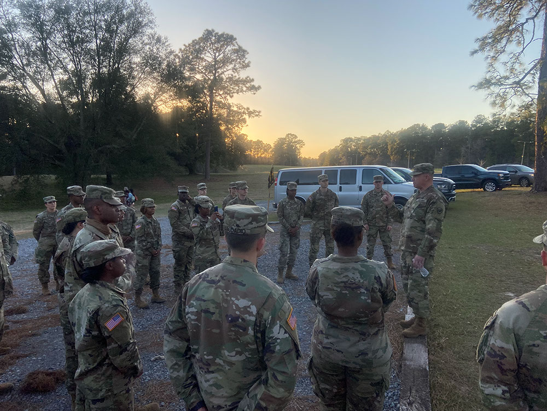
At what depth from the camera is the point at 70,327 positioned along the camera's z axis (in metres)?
3.10

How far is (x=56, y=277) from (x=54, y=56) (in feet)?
84.3

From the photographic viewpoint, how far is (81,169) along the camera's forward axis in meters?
23.7

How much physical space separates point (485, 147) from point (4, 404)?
74.2 meters

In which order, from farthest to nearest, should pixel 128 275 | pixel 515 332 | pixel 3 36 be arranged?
1. pixel 3 36
2. pixel 128 275
3. pixel 515 332

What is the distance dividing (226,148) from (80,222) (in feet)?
111

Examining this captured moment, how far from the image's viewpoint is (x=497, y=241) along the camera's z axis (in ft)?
30.6

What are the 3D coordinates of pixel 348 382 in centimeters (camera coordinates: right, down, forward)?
(57, 135, 241)

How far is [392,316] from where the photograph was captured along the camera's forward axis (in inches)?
193

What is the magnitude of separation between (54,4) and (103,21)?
3091mm

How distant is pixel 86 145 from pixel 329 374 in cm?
2638

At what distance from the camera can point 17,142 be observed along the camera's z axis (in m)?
21.8

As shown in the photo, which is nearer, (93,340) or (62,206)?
(93,340)

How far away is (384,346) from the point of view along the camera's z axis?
7.80 ft

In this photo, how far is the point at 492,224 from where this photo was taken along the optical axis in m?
11.9

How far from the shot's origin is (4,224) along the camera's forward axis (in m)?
5.30

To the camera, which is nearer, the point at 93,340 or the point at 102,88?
the point at 93,340

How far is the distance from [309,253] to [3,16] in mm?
28216

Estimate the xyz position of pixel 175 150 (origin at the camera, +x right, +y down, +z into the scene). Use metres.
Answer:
(-9.46, -5.30, 30.41)

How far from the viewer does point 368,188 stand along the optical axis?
12.5m

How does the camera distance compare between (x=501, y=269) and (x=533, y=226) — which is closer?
(x=501, y=269)

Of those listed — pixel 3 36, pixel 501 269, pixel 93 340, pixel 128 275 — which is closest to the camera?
pixel 93 340

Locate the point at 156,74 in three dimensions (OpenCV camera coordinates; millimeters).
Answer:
(-10191, -11378, 27406)
